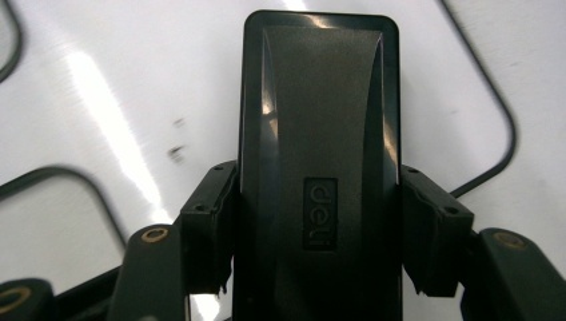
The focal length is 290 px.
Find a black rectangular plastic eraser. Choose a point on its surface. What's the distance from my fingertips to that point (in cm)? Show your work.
Where the fingertips would meet: pixel (305, 177), depth: about 11.2 cm
Black rectangular plastic eraser: pixel (317, 258), depth: about 7.1 cm
Forward = object depth - fingertip depth = 7.1 - 11.2 = -4.1 cm
Right of the fingertips: about 0.0 cm
Down from the fingertips: about 1.8 cm
Straight-line distance = sqrt(forward^2 + right^2 + down^2) = sqrt((-4.1)^2 + 0.0^2 + 1.8^2) = 4.5 cm
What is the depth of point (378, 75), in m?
0.078
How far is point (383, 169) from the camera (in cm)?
7.6
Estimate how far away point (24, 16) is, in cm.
11.6
